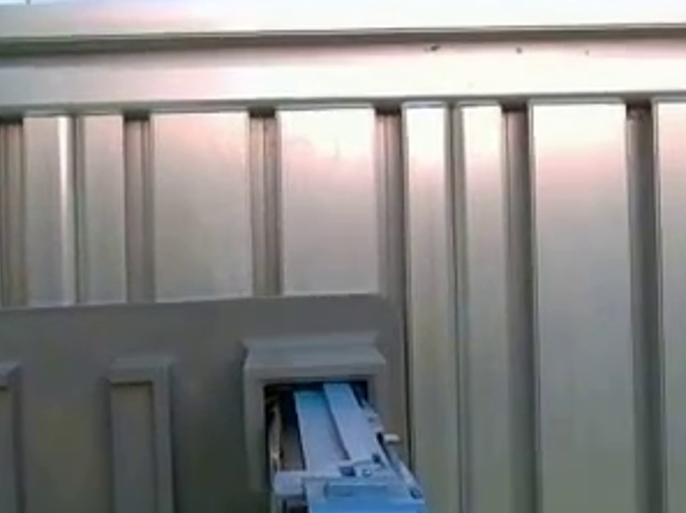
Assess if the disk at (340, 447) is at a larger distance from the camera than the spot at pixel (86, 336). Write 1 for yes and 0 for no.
0
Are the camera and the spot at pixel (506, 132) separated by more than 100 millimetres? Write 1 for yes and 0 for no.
1
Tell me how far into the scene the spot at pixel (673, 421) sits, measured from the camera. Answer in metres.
0.297 metres.
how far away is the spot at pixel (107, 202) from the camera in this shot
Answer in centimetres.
28.1 centimetres.
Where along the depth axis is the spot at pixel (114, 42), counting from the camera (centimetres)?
27.8 centimetres.
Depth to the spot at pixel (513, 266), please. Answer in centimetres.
29.2 centimetres.
